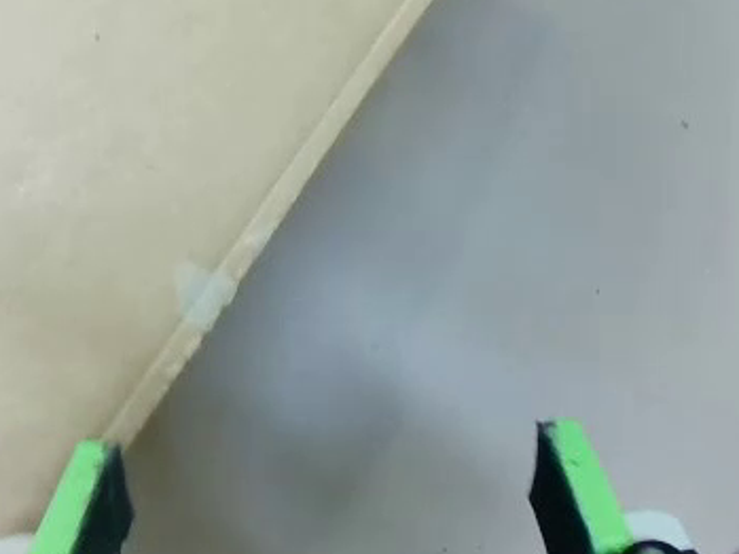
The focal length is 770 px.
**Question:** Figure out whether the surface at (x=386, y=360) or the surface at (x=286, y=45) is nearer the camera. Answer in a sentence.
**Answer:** Out of the surface at (x=286, y=45) and the surface at (x=386, y=360), closest to the camera is the surface at (x=286, y=45).

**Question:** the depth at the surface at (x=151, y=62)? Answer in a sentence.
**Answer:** The range from the camera to the surface at (x=151, y=62) is 14.5 centimeters.

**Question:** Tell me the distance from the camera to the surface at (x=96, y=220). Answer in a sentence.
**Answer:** The camera's distance to the surface at (x=96, y=220) comes out to 14.4 centimeters.

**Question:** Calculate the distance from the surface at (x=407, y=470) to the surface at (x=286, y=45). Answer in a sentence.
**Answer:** Between the surface at (x=407, y=470) and the surface at (x=286, y=45), the distance is 16.4 centimeters.

